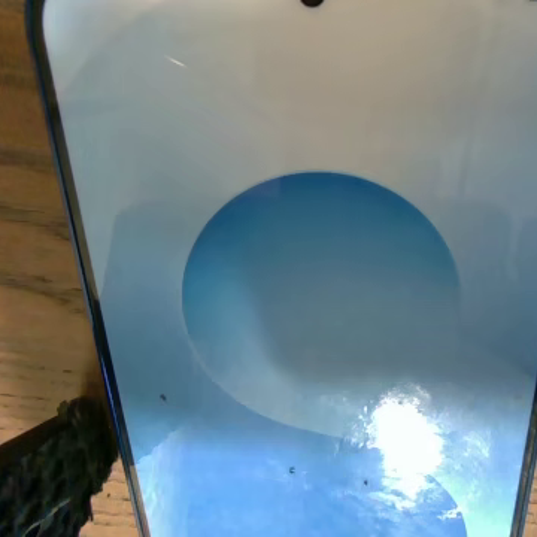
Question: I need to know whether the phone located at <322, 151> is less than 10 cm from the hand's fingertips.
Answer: yes

